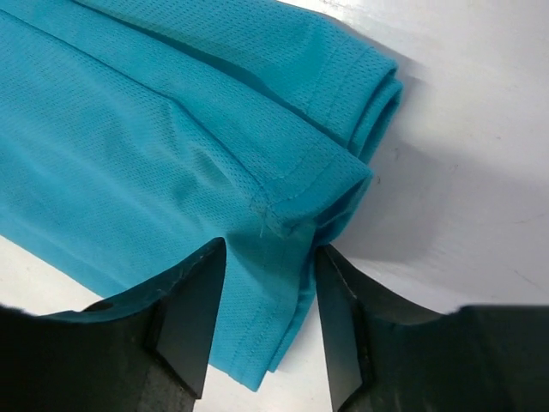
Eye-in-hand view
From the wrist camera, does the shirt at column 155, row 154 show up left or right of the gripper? left
